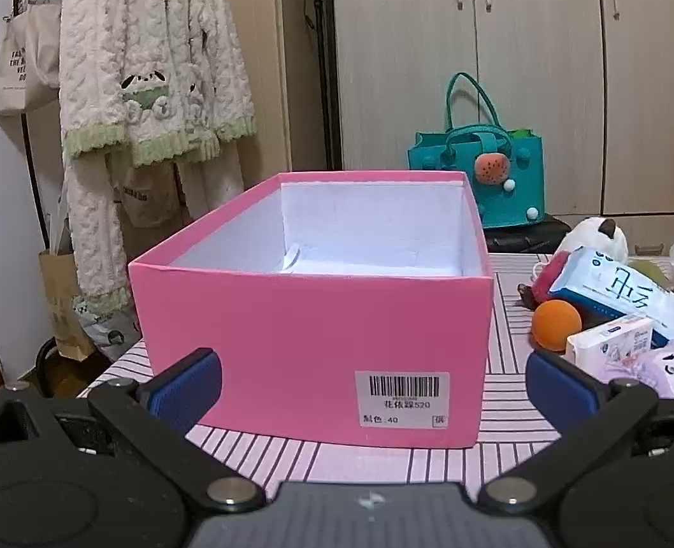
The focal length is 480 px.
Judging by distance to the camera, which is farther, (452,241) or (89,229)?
(89,229)

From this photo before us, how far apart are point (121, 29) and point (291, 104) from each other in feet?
1.897

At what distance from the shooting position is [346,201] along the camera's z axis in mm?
509

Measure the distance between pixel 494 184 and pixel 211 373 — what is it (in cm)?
94.3

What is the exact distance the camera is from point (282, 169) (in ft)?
4.413

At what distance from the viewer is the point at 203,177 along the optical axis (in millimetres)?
1255

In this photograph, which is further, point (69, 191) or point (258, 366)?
point (69, 191)

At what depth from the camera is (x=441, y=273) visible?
0.491 m

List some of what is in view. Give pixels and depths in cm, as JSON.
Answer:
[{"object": "orange ball", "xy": [557, 324], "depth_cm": 33.5}, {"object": "purple plush", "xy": [672, 368], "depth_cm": 24.0}, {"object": "open pink box", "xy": [313, 339], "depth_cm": 24.7}, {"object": "fluffy robe", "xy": [150, 97], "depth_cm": 90.1}, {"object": "blue-white tissue pack", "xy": [615, 294], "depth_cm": 34.8}]

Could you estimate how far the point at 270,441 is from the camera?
0.919 feet

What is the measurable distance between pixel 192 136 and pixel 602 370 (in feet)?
3.242

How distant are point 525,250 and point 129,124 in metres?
0.894

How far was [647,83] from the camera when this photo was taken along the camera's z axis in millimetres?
1007

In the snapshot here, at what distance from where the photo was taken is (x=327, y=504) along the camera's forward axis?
0.057 metres

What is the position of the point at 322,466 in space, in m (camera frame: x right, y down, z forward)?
(-0.009, 0.111, 0.257)

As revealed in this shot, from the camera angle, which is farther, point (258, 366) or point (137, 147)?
point (137, 147)

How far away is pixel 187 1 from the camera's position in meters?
0.994

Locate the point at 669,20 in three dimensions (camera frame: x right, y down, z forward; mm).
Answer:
(905, -683, 926)
